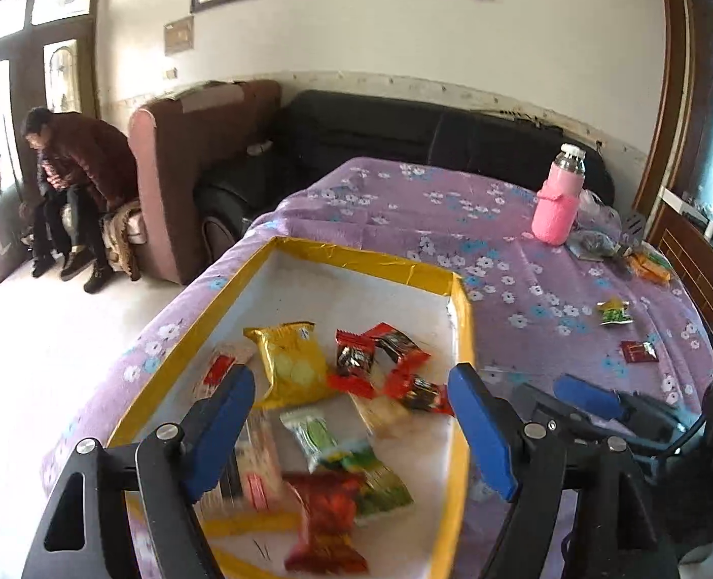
The distance between the lens and the surface at 503,263 is 0.4 m.
From where the picture was taken, the surface at 241,76 is about 1.6 m away.
The camera's distance to the surface at 453,98 comes out to 1.4 m.
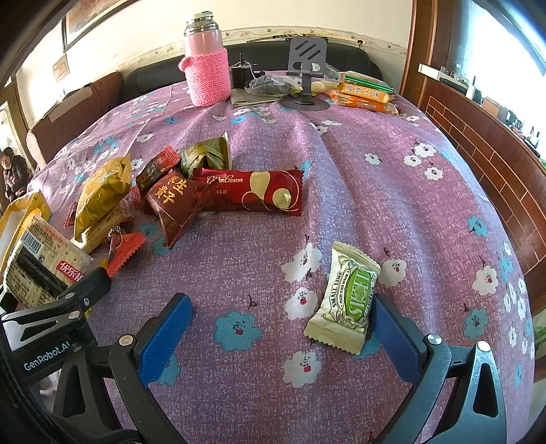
From where the picture was taken, the surface at 436,299 is about 0.1 m away.
The camera's distance to the surface at 340,66 comes out to 1.0 m.
